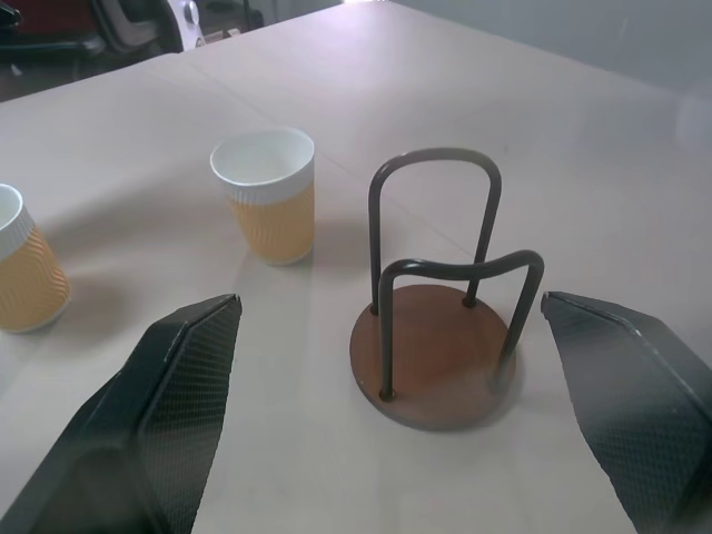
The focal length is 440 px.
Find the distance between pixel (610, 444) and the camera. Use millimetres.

About 77mm from the camera.

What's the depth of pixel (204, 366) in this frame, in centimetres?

I'd estimate 7.9cm.

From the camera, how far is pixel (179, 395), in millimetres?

It's about 68mm away.

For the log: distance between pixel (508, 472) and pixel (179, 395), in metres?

It comes to 0.215m.

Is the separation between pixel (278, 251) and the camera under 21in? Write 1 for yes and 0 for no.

1

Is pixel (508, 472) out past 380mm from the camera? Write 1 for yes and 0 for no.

0

